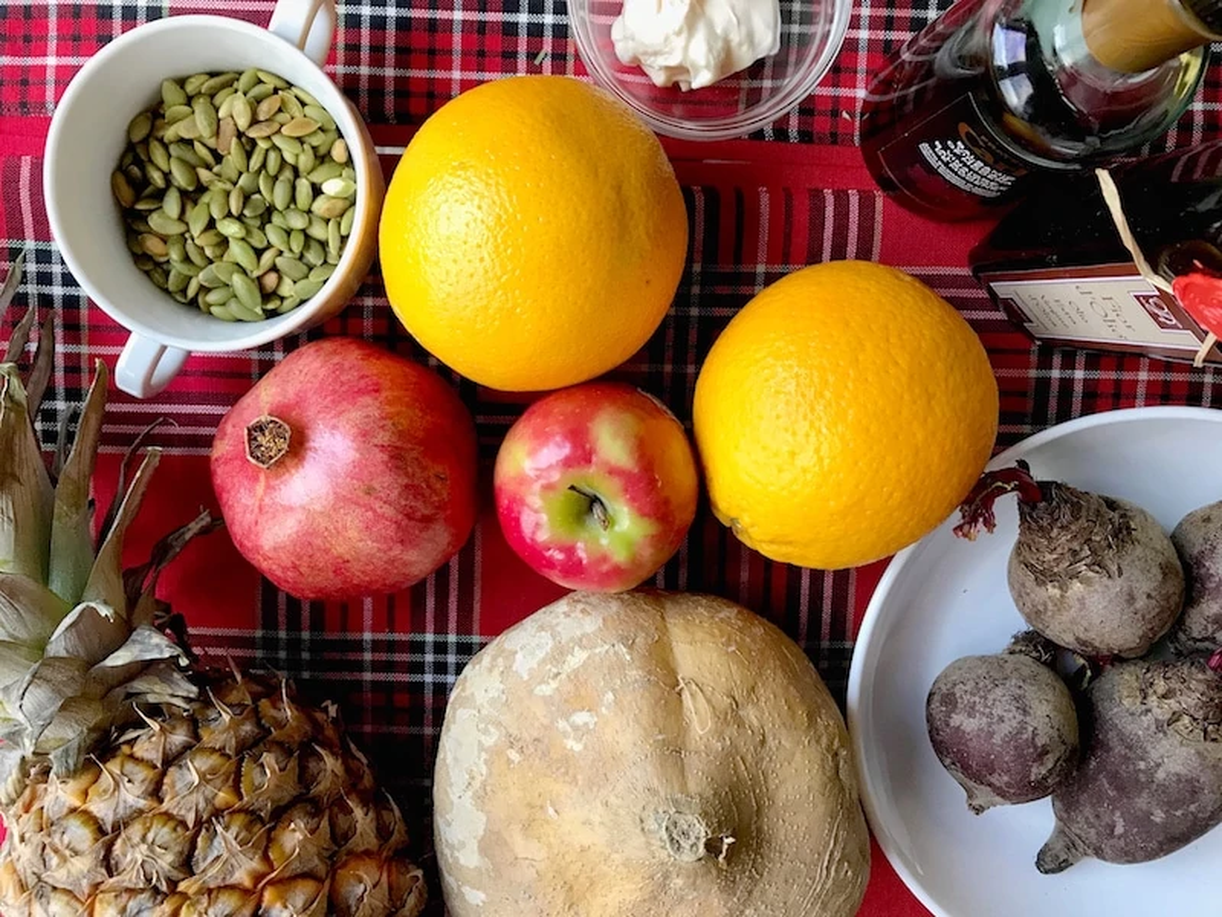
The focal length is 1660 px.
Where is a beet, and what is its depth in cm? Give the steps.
Pixel: (1083, 564)
Edges: (976, 485), (1169, 628)
Size in pixels = √((1169 − 976)² + (628 − 485)²) = 240 px
Real size ≈ 7.9 cm
Distance from the camera = focal length × real size ÷ size in pixels = 1660 × 7.9 ÷ 240 = 54.6 cm
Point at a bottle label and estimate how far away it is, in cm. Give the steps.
Pixel: (952, 156)
Edges: (879, 150), (1021, 161)
Size in pixels = √((1021 − 879)² + (161 − 150)²) = 142 px
Real size ≈ 4.5 cm
Distance from the camera = focal length × real size ÷ size in pixels = 1660 × 4.5 ÷ 142 = 52.6 cm
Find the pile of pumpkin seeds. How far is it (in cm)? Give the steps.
Pixel: (237, 194)
Edges: (194, 75), (280, 314)
Size in pixels = √((280 − 194)² + (314 − 75)²) = 254 px
Real size ≈ 8.5 cm
Distance from the camera = focal length × real size ÷ size in pixels = 1660 × 8.5 ÷ 254 = 55.6 cm
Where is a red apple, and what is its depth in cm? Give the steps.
Pixel: (596, 486)
Edges: (579, 587), (613, 382)
Size in pixels = √((613 − 579)² + (587 − 382)²) = 208 px
Real size ≈ 6.5 cm
Distance from the camera = focal length × real size ÷ size in pixels = 1660 × 6.5 ÷ 208 = 51.9 cm
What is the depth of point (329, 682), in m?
0.606
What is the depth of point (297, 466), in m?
0.527
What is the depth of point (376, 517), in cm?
52.7
